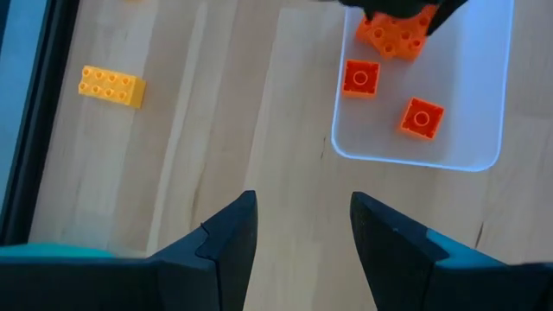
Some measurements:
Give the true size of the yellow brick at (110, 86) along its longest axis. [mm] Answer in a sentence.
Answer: From one end to the other, the yellow brick at (110, 86) is roughly 68 mm.
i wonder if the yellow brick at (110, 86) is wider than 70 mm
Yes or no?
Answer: No
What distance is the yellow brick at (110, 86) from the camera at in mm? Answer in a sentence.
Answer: The yellow brick at (110, 86) is at a depth of 302 mm.
